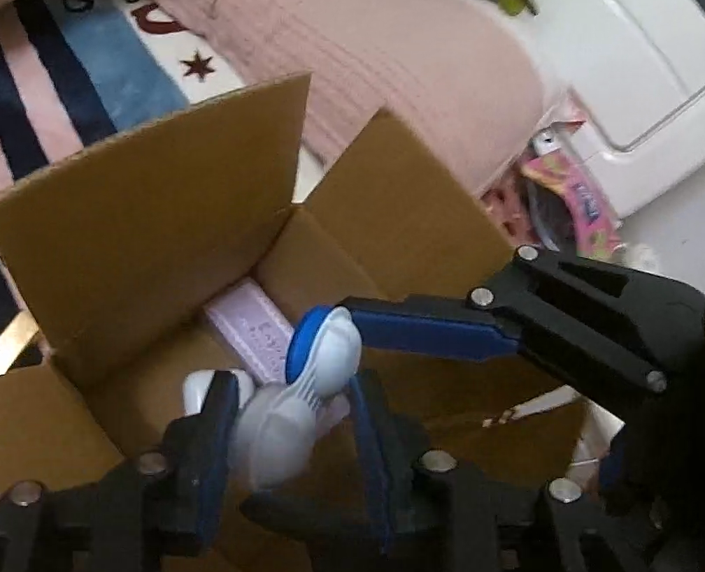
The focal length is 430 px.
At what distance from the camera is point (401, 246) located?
0.20 metres

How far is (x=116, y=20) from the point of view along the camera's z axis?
32.0 centimetres

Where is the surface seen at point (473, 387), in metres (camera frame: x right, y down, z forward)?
(0.062, 0.051, 0.208)

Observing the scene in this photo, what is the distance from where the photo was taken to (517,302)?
4.89 inches

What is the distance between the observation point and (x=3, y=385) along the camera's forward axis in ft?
0.31

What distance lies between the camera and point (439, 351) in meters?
0.13

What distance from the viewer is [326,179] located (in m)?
0.20

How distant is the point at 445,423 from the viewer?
22.6 centimetres

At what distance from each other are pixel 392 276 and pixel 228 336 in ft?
0.36

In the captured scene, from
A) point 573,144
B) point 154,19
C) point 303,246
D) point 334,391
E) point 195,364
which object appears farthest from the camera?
point 573,144

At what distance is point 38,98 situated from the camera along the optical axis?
26.0cm

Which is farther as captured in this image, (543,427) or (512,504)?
(543,427)

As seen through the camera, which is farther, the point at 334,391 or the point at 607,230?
the point at 607,230

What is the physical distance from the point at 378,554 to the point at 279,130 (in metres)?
0.15

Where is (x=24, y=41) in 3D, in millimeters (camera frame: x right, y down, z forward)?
(-300, -233, 266)

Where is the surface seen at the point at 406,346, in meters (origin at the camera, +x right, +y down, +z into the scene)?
(0.016, 0.018, 0.128)

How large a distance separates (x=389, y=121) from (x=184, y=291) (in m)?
0.13

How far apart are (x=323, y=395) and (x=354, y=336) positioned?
0.02m

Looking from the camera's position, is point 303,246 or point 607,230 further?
point 607,230

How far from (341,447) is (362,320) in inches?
6.89

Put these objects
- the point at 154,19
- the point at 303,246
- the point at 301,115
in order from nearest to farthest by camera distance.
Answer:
1. the point at 301,115
2. the point at 303,246
3. the point at 154,19

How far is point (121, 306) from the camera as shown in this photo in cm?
15.8

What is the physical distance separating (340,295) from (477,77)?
0.29 meters
